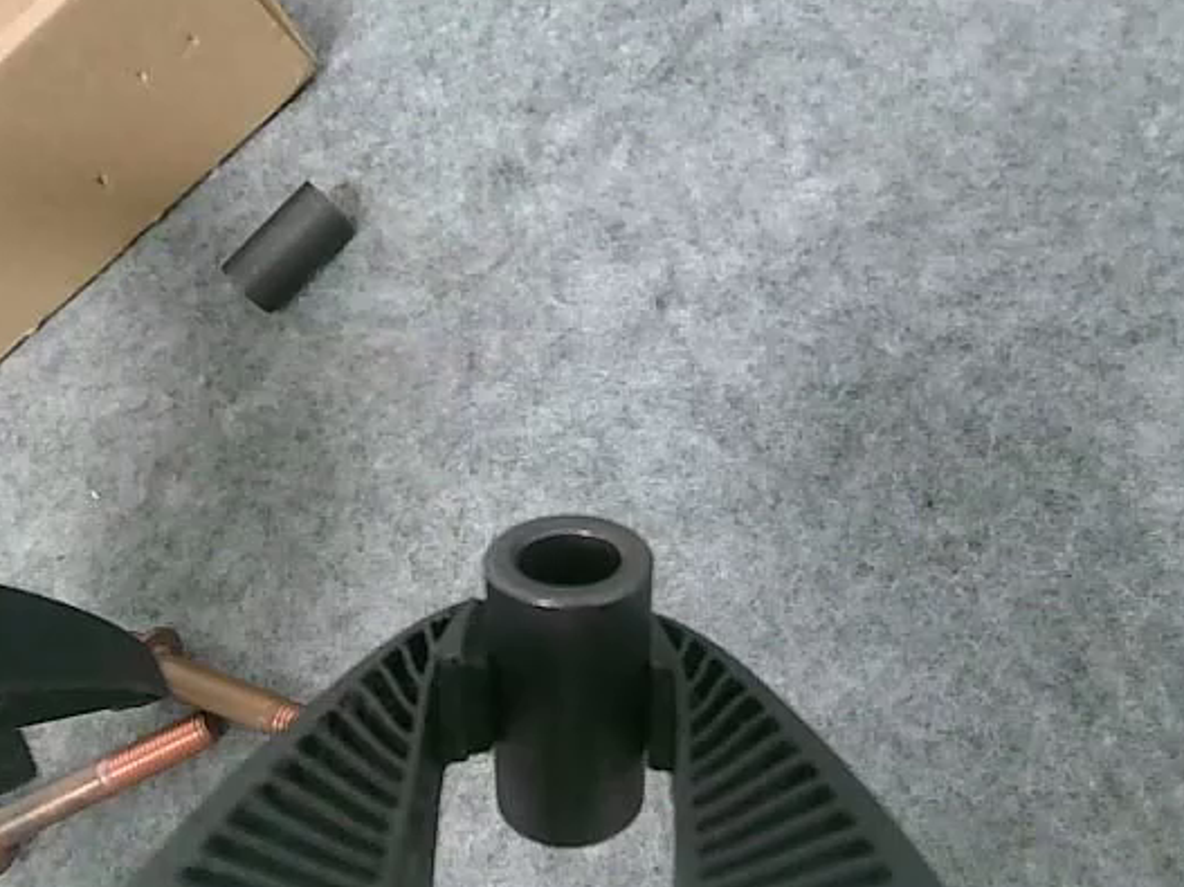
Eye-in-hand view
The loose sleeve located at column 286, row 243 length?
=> 4 centimeters.
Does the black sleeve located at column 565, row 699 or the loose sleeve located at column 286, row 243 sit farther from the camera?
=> The loose sleeve.
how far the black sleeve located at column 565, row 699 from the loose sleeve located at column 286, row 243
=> 20 centimeters.
